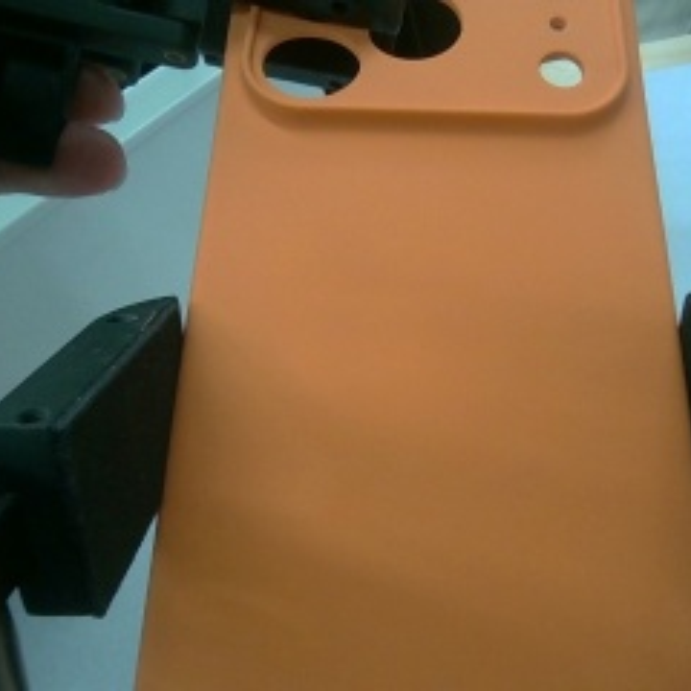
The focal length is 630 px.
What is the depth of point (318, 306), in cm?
8.6
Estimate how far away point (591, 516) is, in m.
0.07
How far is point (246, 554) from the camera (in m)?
0.07
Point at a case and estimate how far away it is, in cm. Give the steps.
Position in the image: (430, 401)
Edges: (188, 345), (678, 345)
Span in pixels = 678 - 188 = 490 px
Real span ≈ 6.5 cm
Distance = focal length × real span / span in pixels = 630 × 6.5 / 490 = 8.4 cm
